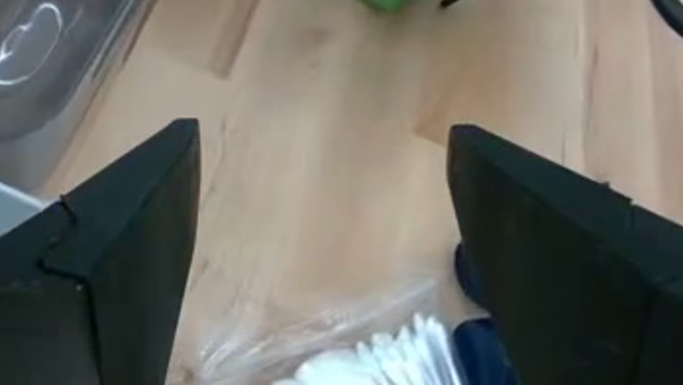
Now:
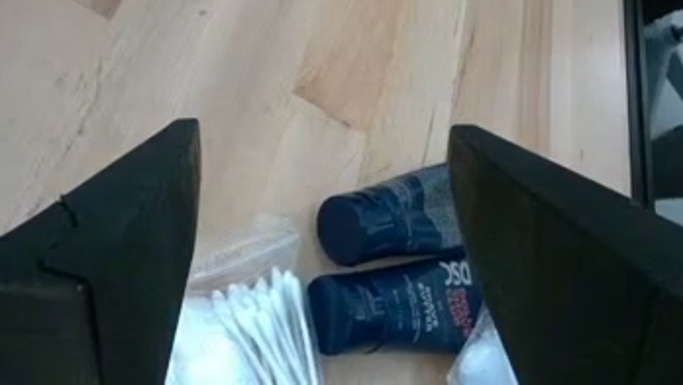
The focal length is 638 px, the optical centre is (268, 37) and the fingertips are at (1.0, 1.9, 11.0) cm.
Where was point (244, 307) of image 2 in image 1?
[390, 358]
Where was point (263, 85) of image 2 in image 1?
[382, 128]
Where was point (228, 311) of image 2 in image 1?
[374, 362]
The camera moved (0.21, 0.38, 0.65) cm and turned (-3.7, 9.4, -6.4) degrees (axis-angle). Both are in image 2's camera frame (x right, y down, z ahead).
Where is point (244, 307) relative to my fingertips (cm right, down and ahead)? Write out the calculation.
In image 1: (390, 358)
Lens distortion: small
Without the rotation = (390, 358) rotated by (3.7, -9.4, 6.4) degrees = (250, 310)
Shift in x = 250 - 244 = 6 px, too small to triangulate
Depth ≈ 23.1 cm
Right of the camera = (x - centre x) * depth / focal length = (244 - 268) * 23.1 / 638 = -0.9 cm
Down from the camera = (y - centre y) * depth / focal length = (307 - 37) * 23.1 / 638 = 9.8 cm
Offset = (right, down, depth) - fingertips = (-0.9, 9.8, 23.1) - (1.0, 1.9, 11.0) = (-1.9, 7.9, 12.1) cm
Between the fingers? no
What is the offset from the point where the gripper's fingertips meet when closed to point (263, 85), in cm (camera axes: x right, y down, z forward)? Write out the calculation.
In image 1: (382, 128)
Lens distortion: small
Without the rotation = (382, 128) rotated by (3.7, -9.4, 6.4) degrees = (268, 91)
Shift in y = 91 - 85 = 6 px, too small to triangulate
Depth ≈ 29.0 cm
Right of the camera = (x - centre x) * depth / focal length = (263 - 268) * 29.0 / 638 = -0.2 cm
Down from the camera = (y - centre y) * depth / focal length = (85 - 37) * 29.0 / 638 = 2.2 cm
Offset = (right, down, depth) - fingertips = (-0.2, 2.2, 29.0) - (1.0, 1.9, 11.0) = (-1.2, 0.3, 18.0) cm
Between the fingers? no
